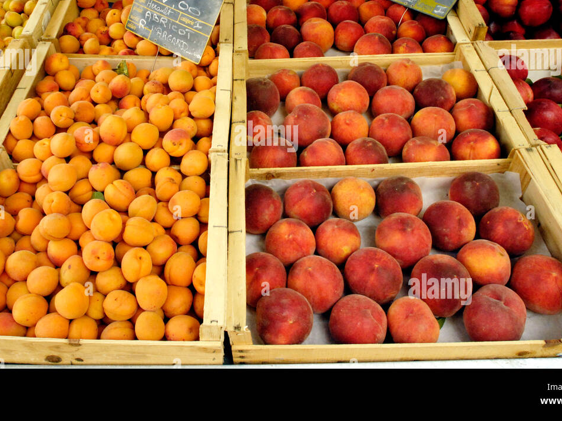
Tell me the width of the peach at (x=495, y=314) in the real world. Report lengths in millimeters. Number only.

65

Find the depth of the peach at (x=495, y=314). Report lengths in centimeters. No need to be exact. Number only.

54

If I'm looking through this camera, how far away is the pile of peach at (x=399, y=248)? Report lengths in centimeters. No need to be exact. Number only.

60

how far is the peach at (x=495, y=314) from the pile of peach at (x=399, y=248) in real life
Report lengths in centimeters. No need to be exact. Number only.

12

